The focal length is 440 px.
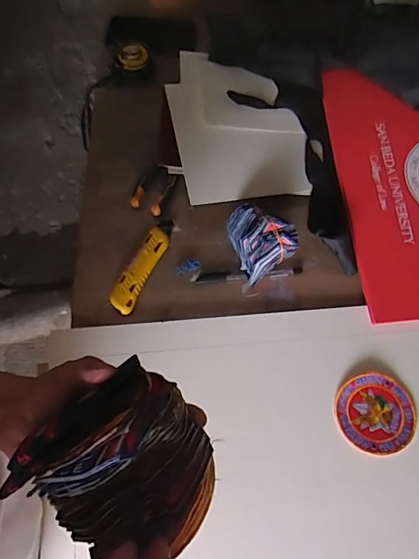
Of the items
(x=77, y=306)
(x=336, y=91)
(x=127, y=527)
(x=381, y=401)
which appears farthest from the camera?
(x=336, y=91)

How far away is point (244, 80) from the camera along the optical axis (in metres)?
0.635

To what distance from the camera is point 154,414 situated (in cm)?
27.2

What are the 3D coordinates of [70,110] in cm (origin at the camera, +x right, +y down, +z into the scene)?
(-51.8, -62.7, 163.6)

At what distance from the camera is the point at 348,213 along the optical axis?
1.930 ft

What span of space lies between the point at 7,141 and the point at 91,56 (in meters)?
0.464

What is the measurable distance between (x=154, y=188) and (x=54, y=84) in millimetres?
1238

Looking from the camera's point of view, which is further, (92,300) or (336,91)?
(336,91)

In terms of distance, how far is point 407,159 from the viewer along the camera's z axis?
62.2cm

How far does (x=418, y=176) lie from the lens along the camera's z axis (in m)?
0.615

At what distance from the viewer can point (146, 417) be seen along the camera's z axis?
26.9 centimetres

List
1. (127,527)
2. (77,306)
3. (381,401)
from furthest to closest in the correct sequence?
1. (77,306)
2. (381,401)
3. (127,527)

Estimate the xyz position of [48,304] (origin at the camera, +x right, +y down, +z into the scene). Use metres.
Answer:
(-0.487, 0.076, 1.330)

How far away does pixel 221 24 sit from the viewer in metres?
0.638

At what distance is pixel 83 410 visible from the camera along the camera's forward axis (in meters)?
0.288

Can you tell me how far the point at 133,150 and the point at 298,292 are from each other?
12.73 inches

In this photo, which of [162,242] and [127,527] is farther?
[162,242]

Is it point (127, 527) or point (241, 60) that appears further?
point (241, 60)

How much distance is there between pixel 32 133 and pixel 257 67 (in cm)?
128.2

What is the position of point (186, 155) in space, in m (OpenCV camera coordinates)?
(-0.032, -0.173, 0.612)

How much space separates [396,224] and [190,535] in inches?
18.92

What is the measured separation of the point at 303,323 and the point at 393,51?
1.334ft

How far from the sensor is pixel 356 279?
58.6 centimetres
